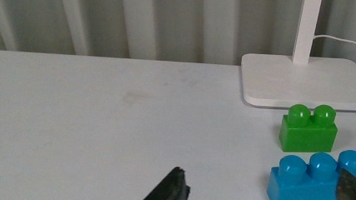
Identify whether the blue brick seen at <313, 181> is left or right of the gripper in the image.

In the photo, the blue brick seen at <313, 181> is found to the right of the gripper.

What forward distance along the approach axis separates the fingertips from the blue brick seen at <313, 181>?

Measured along the approach axis, the fingertips are short of the blue brick seen at <313, 181> by 17.5 cm.

